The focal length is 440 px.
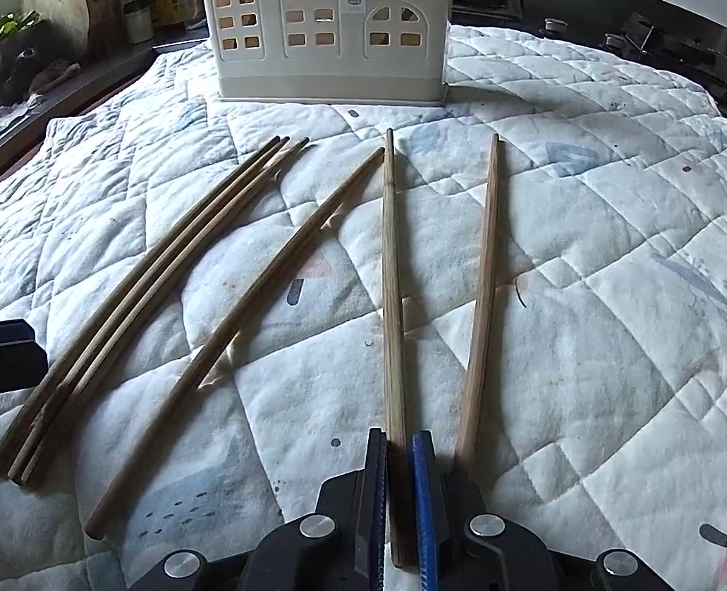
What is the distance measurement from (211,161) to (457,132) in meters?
0.16

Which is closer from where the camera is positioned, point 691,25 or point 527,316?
point 527,316

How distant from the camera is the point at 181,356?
158mm

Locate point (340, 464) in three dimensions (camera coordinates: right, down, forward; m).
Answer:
(-0.008, 0.052, 0.126)

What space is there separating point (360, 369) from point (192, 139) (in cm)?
23.7

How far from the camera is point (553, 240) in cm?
19.6

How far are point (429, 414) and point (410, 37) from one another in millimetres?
263

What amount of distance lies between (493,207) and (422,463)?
0.15 meters

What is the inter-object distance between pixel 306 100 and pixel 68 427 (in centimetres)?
28.3

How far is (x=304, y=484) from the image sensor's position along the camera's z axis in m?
0.12

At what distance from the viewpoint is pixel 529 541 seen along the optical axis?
0.07 meters

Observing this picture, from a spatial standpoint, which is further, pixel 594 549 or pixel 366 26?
pixel 366 26

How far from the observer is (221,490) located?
12.0 centimetres

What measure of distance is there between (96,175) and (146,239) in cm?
12.3

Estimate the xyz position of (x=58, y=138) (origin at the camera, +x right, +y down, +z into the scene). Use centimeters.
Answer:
(-31.7, -16.9, 34.7)

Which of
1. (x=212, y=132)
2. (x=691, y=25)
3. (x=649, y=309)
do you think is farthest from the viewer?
(x=691, y=25)

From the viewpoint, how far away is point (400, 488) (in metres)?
0.12

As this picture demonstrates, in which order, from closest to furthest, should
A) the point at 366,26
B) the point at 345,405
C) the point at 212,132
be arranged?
the point at 345,405
the point at 366,26
the point at 212,132

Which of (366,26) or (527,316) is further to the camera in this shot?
(366,26)

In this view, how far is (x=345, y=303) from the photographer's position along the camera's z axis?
0.17m

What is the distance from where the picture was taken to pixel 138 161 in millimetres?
280

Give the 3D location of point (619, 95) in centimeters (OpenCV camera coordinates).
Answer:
(25.2, -21.0, 35.0)

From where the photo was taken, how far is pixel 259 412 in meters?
0.14
